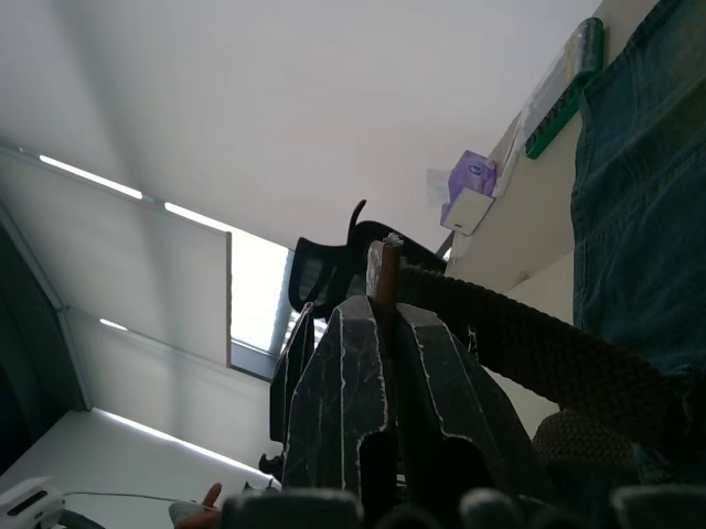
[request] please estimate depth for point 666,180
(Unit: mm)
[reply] 299 mm.
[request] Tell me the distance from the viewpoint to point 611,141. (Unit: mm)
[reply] 399 mm.
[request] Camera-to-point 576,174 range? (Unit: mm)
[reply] 437 mm.
